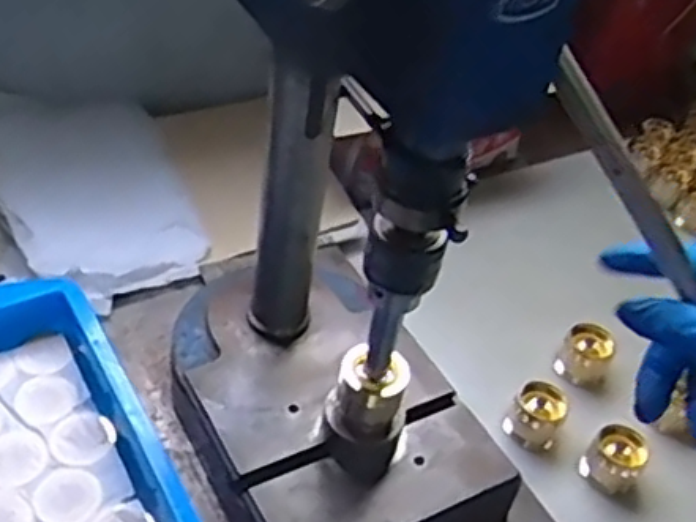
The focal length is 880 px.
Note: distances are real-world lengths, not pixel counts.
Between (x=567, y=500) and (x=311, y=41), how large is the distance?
0.385 m

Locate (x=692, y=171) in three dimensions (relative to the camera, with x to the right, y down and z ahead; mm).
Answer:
(355, -92, 931)

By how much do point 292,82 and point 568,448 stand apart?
0.367 meters

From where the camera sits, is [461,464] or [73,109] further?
[73,109]

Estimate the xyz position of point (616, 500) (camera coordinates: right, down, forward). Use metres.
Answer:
(0.199, 0.179, 0.655)

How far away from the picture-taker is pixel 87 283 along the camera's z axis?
0.698 m

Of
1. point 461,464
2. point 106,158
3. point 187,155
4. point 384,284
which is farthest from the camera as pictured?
point 187,155

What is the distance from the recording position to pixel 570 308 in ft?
2.461

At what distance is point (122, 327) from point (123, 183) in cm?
18.0

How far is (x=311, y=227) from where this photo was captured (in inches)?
22.97

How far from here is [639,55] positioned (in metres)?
1.010

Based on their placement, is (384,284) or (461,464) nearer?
(384,284)

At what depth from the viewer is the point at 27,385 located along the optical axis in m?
0.578

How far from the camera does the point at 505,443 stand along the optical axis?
0.671 meters

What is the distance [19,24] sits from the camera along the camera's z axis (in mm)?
786

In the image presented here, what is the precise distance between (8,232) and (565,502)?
1.606 ft

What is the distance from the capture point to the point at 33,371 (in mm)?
587

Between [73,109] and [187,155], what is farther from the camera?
[187,155]

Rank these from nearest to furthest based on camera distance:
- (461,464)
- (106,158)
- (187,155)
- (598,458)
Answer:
(461,464)
(598,458)
(106,158)
(187,155)

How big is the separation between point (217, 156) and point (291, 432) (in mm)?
417

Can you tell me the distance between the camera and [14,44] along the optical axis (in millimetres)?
791

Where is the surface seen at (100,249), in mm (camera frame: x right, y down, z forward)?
(-210, -9, 732)

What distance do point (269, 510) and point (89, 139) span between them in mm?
444
